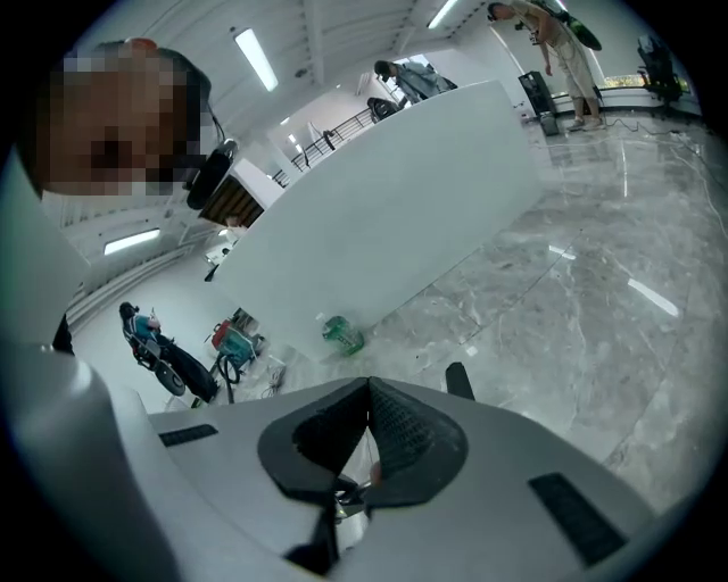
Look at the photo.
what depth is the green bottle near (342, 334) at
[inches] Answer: about 23.6 in
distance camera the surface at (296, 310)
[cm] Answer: about 60.7 cm
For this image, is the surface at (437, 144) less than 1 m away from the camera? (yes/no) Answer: yes
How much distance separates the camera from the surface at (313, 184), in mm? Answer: about 433 mm
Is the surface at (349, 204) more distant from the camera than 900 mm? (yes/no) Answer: no
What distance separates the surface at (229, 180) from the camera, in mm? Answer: about 2723 mm
